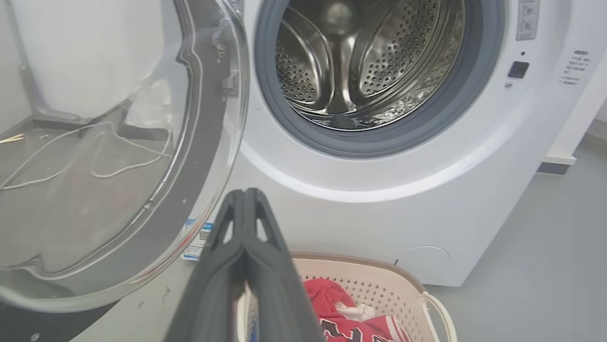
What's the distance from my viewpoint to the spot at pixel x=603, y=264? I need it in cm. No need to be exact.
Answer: around 92 cm
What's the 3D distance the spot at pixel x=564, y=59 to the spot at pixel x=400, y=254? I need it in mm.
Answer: around 411 mm
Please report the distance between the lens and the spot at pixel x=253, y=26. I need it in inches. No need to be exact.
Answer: around 18 in
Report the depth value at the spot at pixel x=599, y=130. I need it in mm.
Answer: around 1618 mm
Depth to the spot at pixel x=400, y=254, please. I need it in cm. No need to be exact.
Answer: around 68 cm
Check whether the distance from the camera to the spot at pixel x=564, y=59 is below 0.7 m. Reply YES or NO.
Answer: YES
